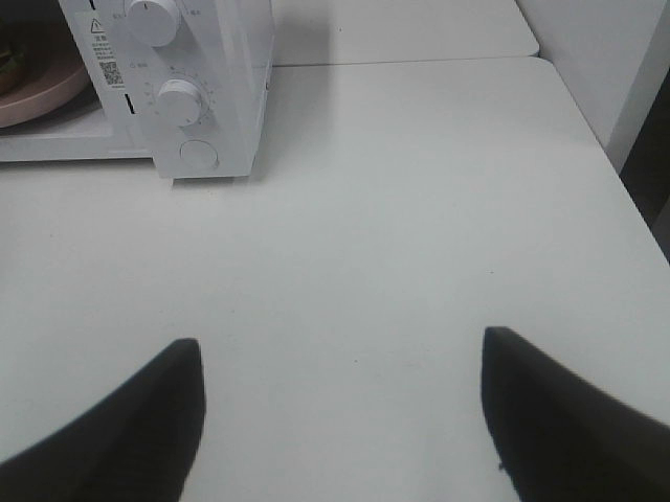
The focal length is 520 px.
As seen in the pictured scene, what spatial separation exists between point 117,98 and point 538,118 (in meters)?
0.433

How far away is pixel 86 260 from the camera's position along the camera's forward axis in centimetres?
44.3

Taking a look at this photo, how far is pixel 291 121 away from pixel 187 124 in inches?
6.20

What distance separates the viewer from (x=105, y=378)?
0.367m

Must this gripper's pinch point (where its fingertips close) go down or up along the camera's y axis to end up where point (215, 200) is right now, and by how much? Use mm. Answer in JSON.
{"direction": "up", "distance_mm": 62}

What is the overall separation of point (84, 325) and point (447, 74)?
19.46 inches

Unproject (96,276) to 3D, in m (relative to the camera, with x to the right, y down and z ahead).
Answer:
(-0.195, 0.036, 0.431)

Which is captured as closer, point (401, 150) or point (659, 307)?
point (659, 307)

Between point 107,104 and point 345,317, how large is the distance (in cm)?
27.1

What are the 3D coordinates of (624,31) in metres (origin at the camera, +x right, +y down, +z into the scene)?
(0.263, -0.182, 0.481)

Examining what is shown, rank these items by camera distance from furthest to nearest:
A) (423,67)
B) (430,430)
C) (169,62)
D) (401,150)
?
(423,67) → (401,150) → (169,62) → (430,430)

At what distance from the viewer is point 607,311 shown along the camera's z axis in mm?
404

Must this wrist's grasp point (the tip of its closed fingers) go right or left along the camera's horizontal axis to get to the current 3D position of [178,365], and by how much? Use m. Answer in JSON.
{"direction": "left", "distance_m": 0.030}

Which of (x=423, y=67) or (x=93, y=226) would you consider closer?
(x=93, y=226)

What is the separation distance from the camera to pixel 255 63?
53.3 cm

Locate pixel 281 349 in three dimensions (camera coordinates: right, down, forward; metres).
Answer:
(-0.039, 0.086, 0.382)

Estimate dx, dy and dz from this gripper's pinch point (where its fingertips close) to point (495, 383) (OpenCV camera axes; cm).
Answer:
(3.4, 0.1, -0.8)

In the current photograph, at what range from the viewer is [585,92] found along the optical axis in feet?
1.865

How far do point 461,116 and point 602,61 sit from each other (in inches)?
5.73

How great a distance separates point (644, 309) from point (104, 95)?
465 mm

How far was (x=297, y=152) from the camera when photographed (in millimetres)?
546

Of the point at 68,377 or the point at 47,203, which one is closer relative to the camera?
the point at 68,377

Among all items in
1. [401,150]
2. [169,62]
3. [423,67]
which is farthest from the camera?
[423,67]

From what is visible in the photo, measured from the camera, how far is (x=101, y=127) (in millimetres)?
487

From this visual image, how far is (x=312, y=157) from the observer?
0.540 m

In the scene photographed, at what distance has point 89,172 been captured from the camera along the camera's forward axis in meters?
0.523

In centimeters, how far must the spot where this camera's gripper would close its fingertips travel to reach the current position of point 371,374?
25.7
